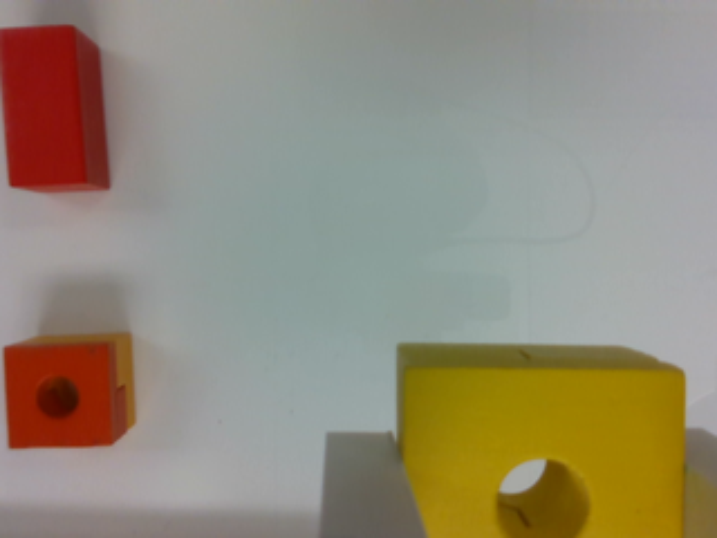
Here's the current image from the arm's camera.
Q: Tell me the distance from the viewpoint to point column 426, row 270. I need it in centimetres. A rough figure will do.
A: ~29 centimetres
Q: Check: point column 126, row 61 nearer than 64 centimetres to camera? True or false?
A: true
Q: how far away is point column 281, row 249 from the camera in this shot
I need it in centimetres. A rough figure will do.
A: ~29 centimetres
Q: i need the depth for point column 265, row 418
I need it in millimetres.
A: ~297 millimetres
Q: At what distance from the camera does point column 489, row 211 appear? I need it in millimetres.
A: ~293 millimetres
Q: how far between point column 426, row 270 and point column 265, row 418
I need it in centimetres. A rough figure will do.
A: ~9 centimetres
